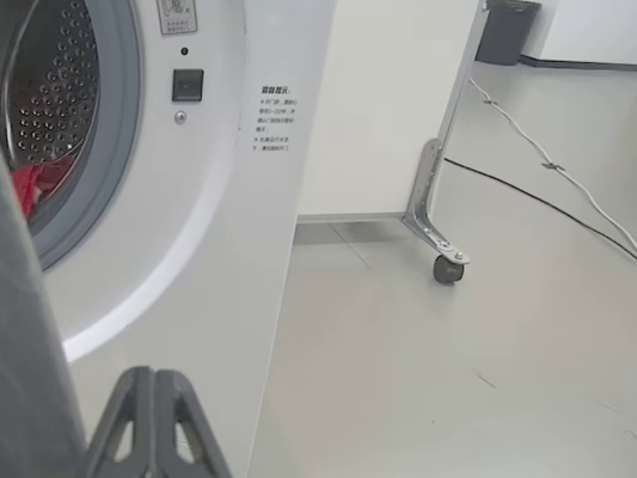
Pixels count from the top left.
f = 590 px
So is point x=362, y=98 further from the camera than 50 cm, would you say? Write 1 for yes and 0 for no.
1

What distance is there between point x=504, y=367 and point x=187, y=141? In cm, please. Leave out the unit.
74.5

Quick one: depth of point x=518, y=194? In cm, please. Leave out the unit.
170.1

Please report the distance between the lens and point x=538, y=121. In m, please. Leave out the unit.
2.371

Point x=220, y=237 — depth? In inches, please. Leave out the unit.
18.0

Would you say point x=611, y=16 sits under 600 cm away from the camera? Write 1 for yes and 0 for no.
1

